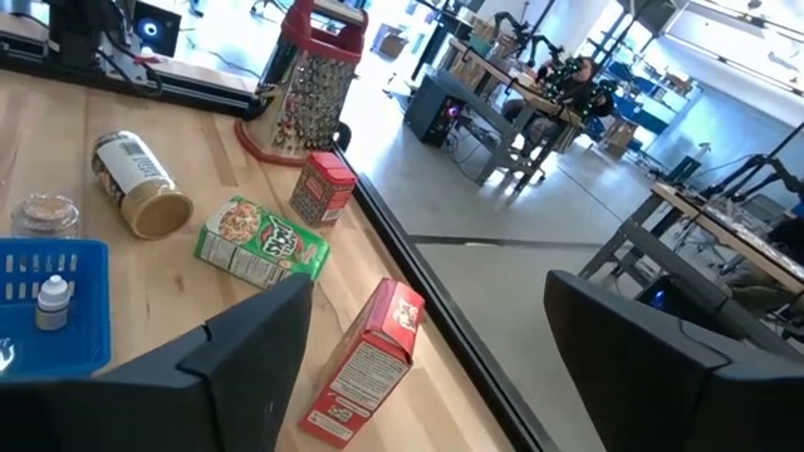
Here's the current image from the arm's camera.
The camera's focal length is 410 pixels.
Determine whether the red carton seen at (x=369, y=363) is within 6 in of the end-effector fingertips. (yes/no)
No.

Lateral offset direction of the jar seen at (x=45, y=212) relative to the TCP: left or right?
Left.

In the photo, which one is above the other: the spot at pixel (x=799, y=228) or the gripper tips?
The spot at pixel (x=799, y=228).

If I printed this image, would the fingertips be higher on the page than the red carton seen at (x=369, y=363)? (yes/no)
Yes.

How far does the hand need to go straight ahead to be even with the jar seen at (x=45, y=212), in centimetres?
Roughly 19.8 cm.

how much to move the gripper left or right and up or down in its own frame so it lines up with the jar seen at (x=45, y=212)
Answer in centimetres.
Left by 28.5 cm, down by 4.7 cm.

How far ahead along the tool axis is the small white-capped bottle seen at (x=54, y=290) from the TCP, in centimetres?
Roughly 15.4 cm.

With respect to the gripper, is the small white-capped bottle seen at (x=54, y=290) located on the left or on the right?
Left.

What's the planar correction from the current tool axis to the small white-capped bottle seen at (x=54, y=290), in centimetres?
Left by 25.4 cm, down by 8.9 cm.

